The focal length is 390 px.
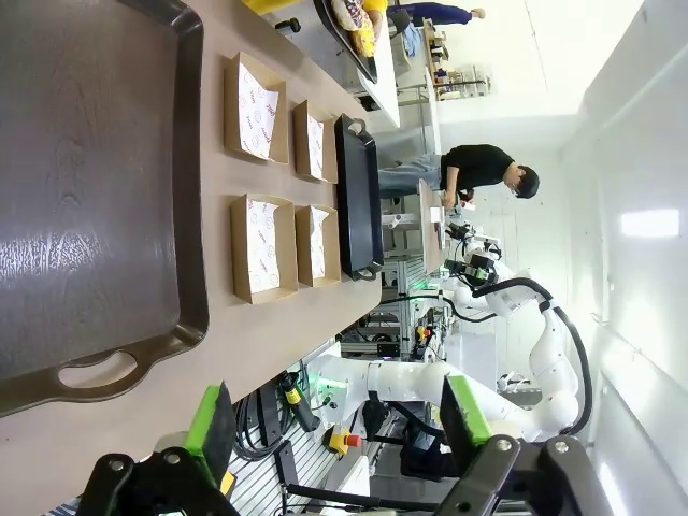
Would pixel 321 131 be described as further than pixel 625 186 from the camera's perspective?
No

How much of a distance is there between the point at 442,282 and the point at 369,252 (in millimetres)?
2168

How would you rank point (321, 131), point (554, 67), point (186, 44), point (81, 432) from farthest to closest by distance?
1. point (554, 67)
2. point (321, 131)
3. point (186, 44)
4. point (81, 432)

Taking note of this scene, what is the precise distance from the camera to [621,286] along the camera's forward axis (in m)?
2.781

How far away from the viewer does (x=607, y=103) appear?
8.494ft

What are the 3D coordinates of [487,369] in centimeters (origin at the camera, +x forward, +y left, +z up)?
(238.5, -95.5, -70.4)

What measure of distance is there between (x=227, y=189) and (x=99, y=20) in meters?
0.273

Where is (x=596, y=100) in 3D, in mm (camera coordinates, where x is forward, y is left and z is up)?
(2826, -2331, 1494)

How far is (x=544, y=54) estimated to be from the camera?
3.816 meters

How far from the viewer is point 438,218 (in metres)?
2.573

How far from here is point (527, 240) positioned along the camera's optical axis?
426.0 cm

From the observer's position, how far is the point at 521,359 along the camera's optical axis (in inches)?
142.51

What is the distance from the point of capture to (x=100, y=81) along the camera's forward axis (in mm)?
285

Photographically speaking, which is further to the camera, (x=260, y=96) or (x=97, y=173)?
(x=260, y=96)

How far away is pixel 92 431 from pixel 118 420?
32 millimetres

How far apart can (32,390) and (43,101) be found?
0.229 m

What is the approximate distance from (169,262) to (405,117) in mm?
3757

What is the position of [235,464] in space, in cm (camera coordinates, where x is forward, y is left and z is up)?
(68.5, 21.4, -40.4)

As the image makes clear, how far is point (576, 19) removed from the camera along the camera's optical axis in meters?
3.090

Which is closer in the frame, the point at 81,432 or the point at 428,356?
the point at 81,432

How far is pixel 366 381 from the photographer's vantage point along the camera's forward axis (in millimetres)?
1026

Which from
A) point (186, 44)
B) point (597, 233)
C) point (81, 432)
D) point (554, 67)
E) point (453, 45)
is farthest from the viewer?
point (453, 45)

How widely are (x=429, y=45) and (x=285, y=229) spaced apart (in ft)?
13.496
